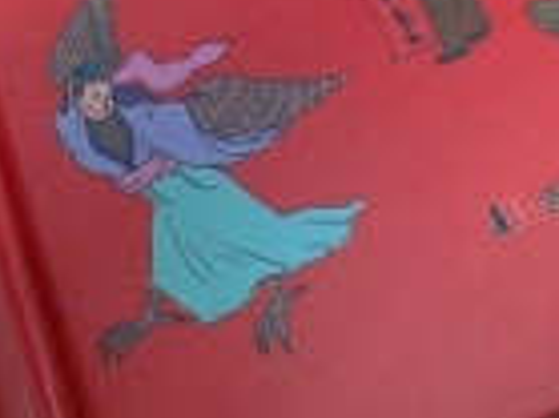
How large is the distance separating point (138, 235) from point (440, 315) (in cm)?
3.1

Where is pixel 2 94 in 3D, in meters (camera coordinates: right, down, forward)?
(-0.029, -0.012, 0.090)

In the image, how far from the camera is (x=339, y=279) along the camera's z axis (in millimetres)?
89

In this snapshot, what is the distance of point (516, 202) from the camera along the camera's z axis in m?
0.093

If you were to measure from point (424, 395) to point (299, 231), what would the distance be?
2.0cm

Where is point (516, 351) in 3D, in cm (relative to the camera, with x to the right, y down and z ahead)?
(2.4, 1.4, 9.0)

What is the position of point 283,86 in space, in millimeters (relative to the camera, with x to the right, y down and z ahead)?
(0, -13, 94)

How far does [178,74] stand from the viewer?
0.093 m

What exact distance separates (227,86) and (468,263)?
31mm

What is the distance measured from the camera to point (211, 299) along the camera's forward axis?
0.288ft

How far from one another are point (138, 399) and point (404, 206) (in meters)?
0.033

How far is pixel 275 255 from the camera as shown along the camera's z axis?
8.9cm

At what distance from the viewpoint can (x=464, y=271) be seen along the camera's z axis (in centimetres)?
9.1

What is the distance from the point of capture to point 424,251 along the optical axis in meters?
0.091

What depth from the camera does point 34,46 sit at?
0.092 meters

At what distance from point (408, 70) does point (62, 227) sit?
0.133 feet

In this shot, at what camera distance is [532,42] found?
98 millimetres
